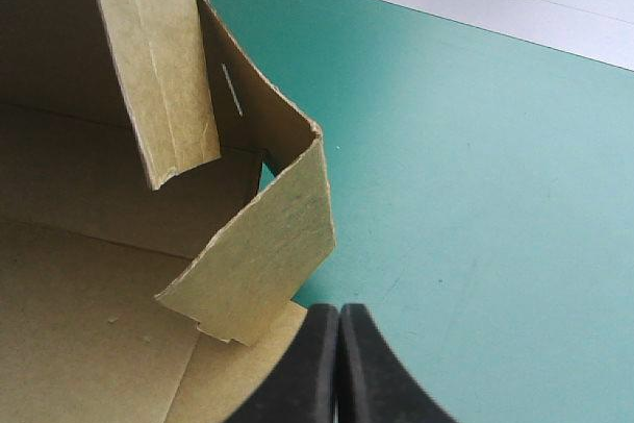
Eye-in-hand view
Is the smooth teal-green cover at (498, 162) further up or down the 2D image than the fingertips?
up
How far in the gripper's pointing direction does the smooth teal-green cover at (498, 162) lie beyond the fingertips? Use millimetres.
403
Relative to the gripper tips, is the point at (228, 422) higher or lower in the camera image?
lower
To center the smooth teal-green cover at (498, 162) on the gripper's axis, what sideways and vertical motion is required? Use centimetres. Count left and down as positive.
[-16.6, 7.1]
